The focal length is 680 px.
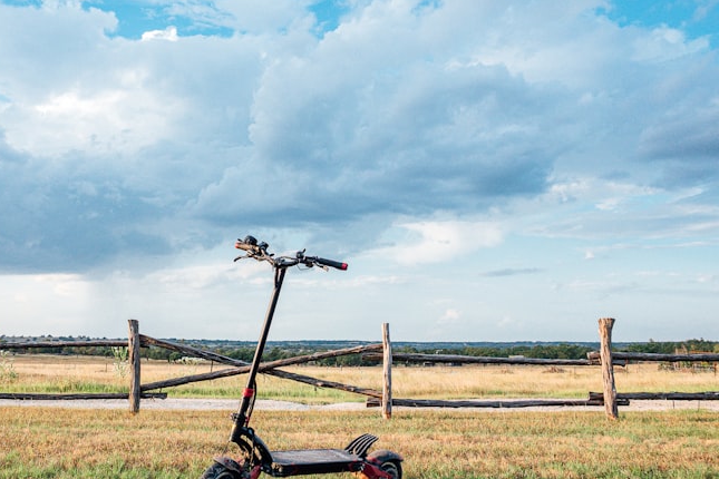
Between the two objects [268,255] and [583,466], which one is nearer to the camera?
[268,255]

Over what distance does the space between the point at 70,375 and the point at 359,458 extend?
28.5 m

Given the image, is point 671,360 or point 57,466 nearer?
point 57,466

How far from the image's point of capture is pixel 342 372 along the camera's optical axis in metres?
33.4

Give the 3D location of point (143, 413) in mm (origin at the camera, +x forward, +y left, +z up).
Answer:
(12982, 4228, -3425)

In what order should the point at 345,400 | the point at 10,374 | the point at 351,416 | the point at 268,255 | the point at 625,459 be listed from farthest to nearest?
the point at 10,374 > the point at 345,400 > the point at 351,416 > the point at 625,459 > the point at 268,255

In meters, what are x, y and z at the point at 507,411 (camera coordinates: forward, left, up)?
(15.18, -3.18, -3.76)

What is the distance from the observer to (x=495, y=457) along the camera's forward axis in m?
8.21

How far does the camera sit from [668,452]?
29.7 feet

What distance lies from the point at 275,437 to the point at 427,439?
6.89 feet

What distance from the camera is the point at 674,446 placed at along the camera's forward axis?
9.65 meters

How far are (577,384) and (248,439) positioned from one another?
1171 inches

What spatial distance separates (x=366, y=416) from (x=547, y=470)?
5887mm

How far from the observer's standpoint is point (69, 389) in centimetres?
2030

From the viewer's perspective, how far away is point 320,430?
408 inches

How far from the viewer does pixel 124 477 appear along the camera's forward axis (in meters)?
6.42

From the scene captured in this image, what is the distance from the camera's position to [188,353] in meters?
14.1

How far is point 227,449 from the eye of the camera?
8125 millimetres

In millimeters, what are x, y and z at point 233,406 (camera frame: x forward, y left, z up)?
(16335, 3070, -4066)

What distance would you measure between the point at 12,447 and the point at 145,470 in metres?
2.44

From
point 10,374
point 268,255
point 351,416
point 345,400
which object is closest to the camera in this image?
point 268,255

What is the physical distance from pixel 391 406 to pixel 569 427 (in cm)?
367

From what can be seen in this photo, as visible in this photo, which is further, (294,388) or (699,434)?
(294,388)
